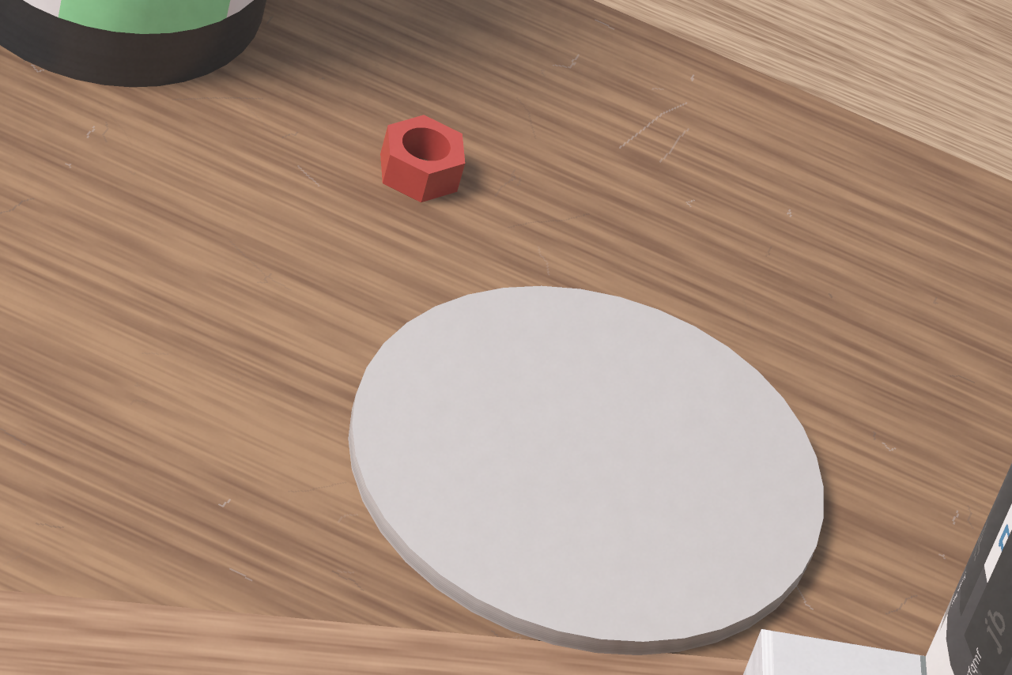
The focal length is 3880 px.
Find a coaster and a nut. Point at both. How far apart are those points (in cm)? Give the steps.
Coaster: at (586, 470), depth: about 76.0 cm
Nut: at (428, 147), depth: about 82.0 cm
Gap in the image plane: about 7.4 cm
Depth gap = 82.0 - 76.0 = 6.0 cm
Distance = sqrt(gap in the image plane^2 + depth gap^2) = sqrt(7.4^2 + 6.0^2) = 9.5 cm
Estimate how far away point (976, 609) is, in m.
0.704
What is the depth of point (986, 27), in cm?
204.6
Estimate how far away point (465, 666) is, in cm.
72.2
